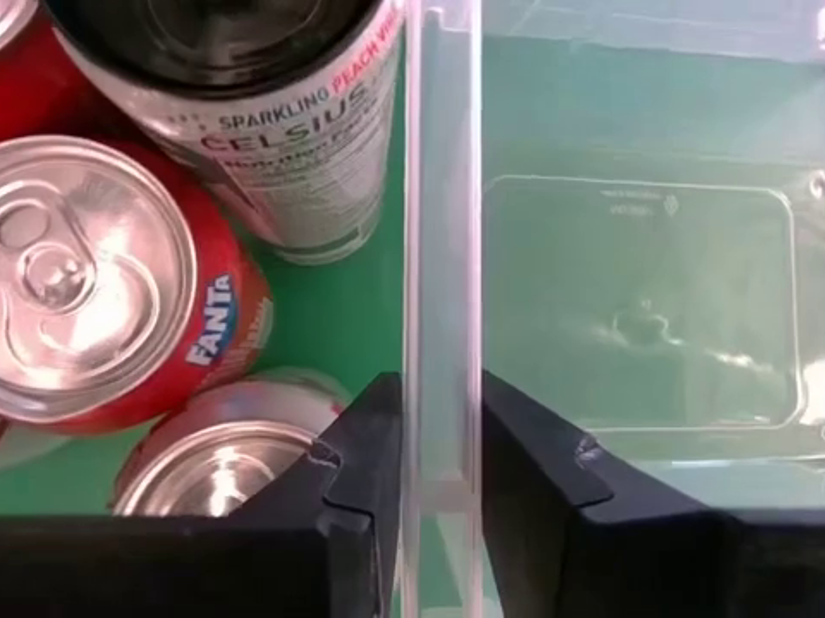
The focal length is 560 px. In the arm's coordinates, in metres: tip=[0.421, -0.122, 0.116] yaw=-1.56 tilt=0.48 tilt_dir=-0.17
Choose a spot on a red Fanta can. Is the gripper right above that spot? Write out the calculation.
Red Fanta can: pixel (52, 284)
Where the gripper would land: (443, 403)
Offset right in the picture ~ -0.070 m
Offset up in the picture ~ 0.022 m
Picture right, in the arm's axes = (cos(yaw), sin(yaw)) = (cos(-1.56), sin(-1.56)) = (0.011, -1.000)
Picture up, in the arm's axes = (-sin(yaw), cos(yaw)) = (1.000, 0.011)
Move = offset right * picture right + offset up * picture up = -0.070 * (0.011, -1.000) + 0.022 * (1.000, 0.011) = (0.021, 0.070) m
Goal = tip + move = (0.421, -0.122) + (0.021, 0.070) = (0.442, -0.052) m
Length of the move = sqrt(0.021**2 + 0.070**2) = 0.073 m
Lined up (within 0.02 m)? 0.073 >= 0.02, so no
